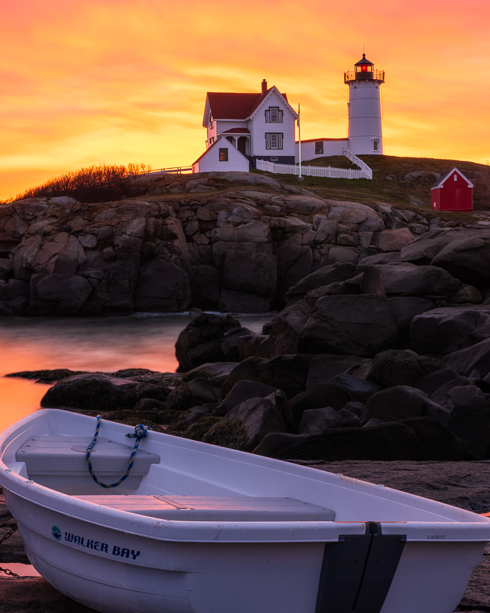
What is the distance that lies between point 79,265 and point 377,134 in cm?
3551

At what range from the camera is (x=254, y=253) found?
37758 millimetres

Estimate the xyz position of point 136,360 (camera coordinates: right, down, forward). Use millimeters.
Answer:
(-3465, 1719, 24719)

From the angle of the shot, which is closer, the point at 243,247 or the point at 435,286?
the point at 435,286

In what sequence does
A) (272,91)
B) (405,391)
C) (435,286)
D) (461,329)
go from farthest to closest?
1. (272,91)
2. (435,286)
3. (461,329)
4. (405,391)

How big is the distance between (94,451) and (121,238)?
30485mm

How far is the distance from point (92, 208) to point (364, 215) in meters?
14.4

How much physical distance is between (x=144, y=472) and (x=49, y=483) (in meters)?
0.81

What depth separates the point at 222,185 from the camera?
4731 cm

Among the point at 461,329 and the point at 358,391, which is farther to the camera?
the point at 461,329

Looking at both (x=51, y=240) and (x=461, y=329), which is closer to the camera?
(x=461, y=329)

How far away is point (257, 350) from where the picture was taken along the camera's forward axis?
16.8 m

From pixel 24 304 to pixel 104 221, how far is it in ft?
18.2

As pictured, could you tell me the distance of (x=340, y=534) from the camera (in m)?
3.80

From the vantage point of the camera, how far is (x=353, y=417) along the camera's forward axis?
34.8 ft

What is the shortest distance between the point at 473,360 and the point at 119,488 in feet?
24.3

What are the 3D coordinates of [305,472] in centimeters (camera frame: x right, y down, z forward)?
(43, 117, 555)

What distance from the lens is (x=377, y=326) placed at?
1419 cm

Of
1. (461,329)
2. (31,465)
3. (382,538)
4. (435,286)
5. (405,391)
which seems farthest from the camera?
(435,286)

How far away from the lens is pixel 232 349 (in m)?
18.3

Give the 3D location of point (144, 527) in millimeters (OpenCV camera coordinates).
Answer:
(-500, 1103, 3875)

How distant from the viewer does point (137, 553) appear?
4020 millimetres

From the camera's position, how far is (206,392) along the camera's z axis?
46.0 feet
